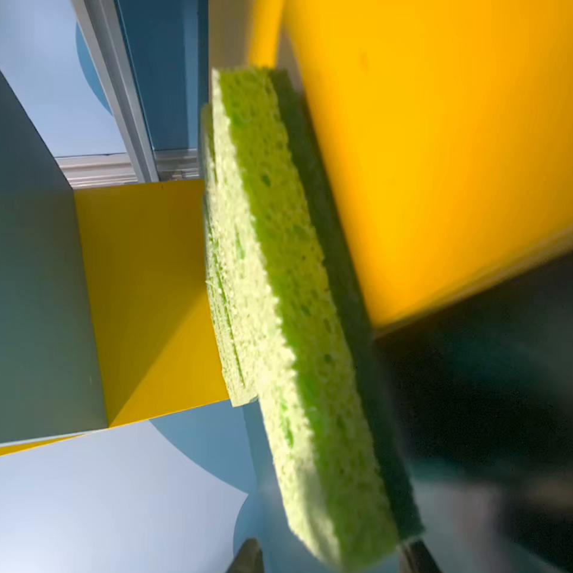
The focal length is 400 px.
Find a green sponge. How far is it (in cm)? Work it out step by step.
Position in the image: (278, 246)
Endpoints: (225, 71), (371, 564)
Apparent size = √((371 − 225)² + (564 − 71)²) = 514 px
Physical size ≈ 10.8 cm
Depth = focal length × physical size / apparent size = 400 × 10.8 / 514 = 8.4 cm
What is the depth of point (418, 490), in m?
0.116
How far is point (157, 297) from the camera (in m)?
0.355
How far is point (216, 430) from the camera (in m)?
0.715
